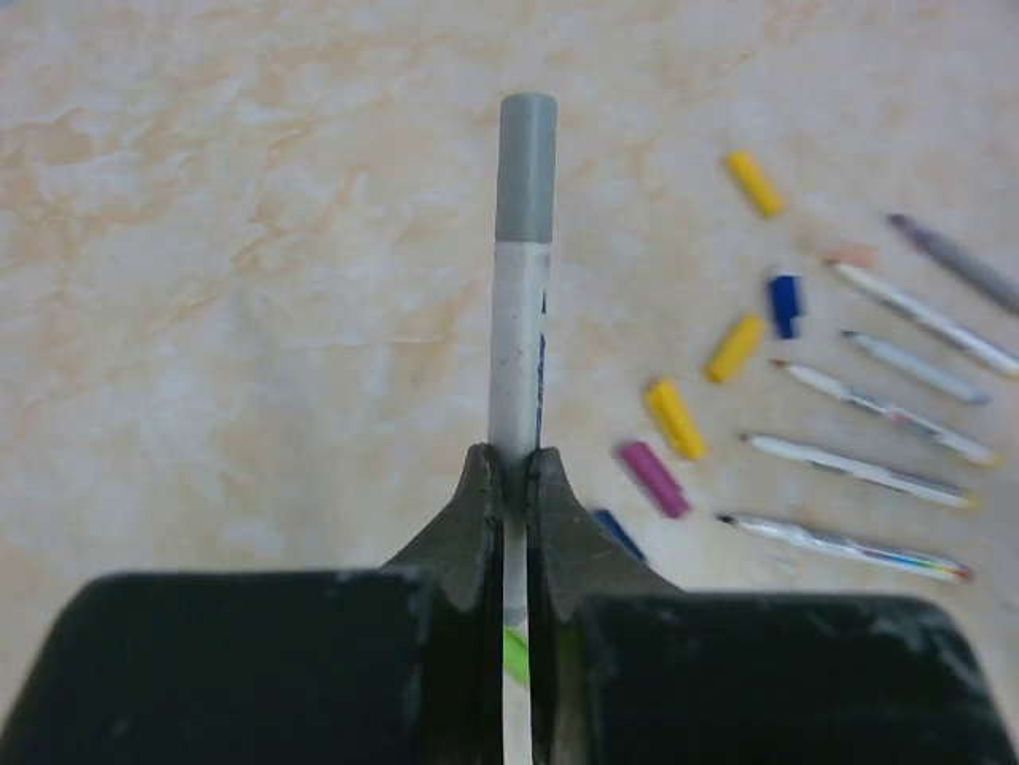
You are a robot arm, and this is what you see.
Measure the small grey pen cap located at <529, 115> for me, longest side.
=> 29 millimetres
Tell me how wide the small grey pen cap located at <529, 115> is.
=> 11 millimetres
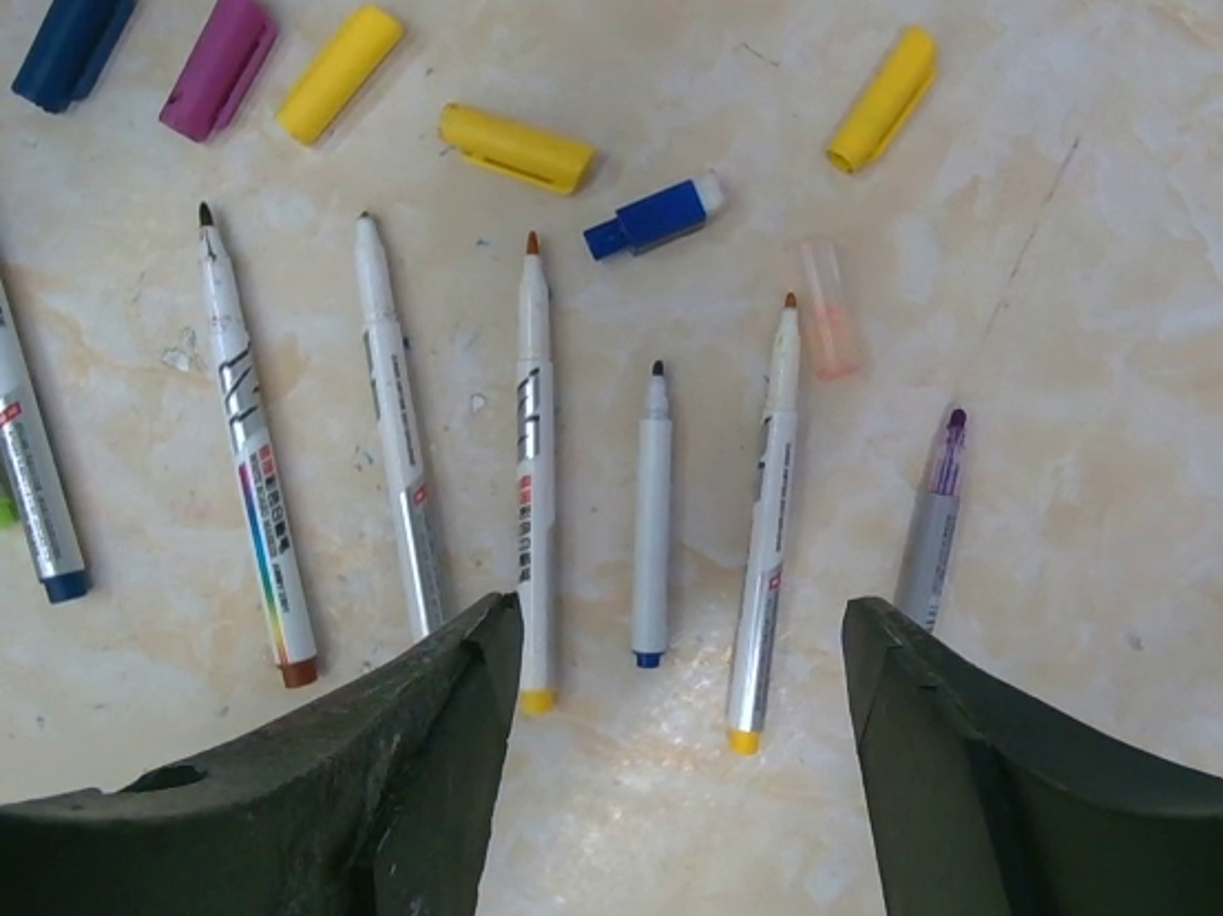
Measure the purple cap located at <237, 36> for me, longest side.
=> 39 millimetres
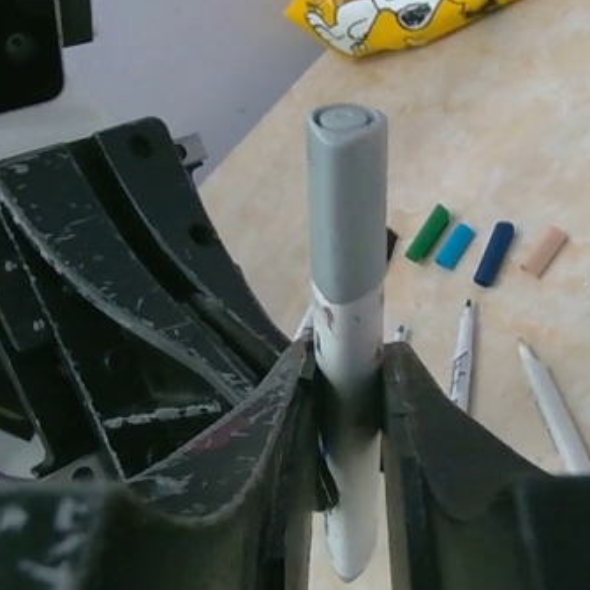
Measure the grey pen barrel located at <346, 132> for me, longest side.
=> 31 millimetres
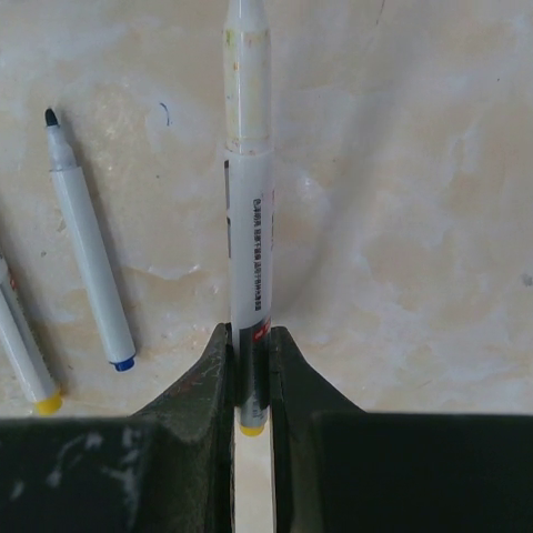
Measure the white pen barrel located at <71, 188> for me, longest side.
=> 66 millimetres
